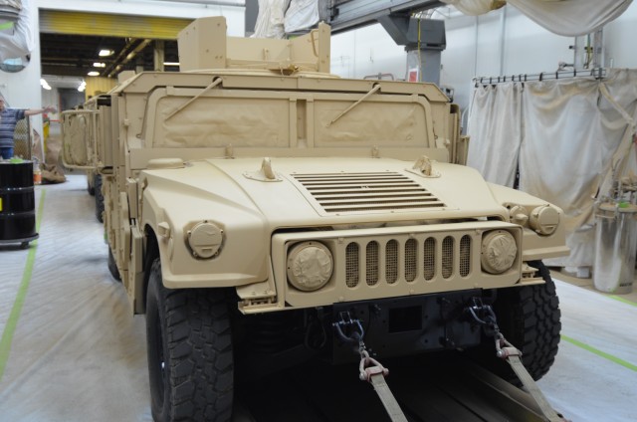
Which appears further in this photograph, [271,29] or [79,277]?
[271,29]

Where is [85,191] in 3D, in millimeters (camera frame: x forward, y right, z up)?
(14078, -4725, 393)

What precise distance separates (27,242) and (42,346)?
3.87 metres

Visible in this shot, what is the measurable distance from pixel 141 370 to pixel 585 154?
17.3 feet

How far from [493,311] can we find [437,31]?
21.0 ft

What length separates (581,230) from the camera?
7559mm

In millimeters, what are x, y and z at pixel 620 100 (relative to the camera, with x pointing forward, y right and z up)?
(7164, 3112, 1143)

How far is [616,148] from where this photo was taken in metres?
7.31

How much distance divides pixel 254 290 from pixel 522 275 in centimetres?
143

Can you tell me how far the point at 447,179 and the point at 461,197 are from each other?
31 cm

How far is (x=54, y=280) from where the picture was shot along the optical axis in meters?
6.98

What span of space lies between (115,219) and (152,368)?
6.87 ft

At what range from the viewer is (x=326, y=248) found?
316cm

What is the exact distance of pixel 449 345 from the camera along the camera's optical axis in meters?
3.49

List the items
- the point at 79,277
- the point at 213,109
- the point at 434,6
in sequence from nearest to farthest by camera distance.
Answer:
1. the point at 213,109
2. the point at 79,277
3. the point at 434,6

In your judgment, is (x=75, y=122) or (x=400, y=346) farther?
(x=75, y=122)

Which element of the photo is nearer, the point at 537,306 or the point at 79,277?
the point at 537,306

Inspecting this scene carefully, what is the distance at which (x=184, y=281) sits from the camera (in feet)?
10.0

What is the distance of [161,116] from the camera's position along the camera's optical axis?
14.9 ft

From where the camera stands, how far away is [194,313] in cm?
329

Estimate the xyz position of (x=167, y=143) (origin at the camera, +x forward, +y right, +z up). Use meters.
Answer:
(4.54, -0.99, 0.44)

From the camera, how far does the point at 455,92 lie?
11.4 metres

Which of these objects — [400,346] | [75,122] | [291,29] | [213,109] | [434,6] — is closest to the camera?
[400,346]
